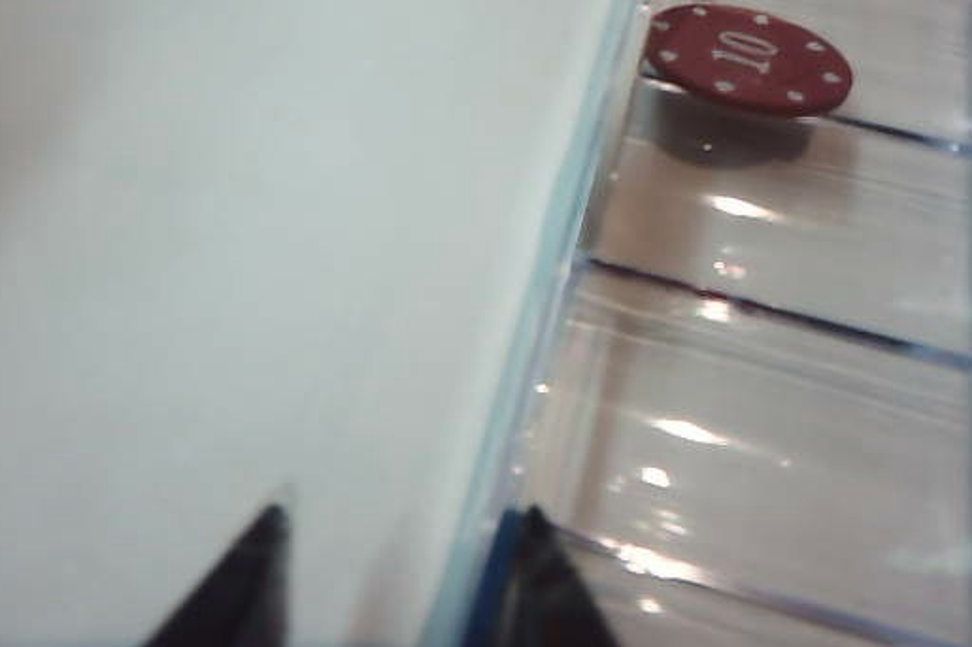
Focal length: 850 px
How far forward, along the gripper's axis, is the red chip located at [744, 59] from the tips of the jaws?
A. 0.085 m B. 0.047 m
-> A
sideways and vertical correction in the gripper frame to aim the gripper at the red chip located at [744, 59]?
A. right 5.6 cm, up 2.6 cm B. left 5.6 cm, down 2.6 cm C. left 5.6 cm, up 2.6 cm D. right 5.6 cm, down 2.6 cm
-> A
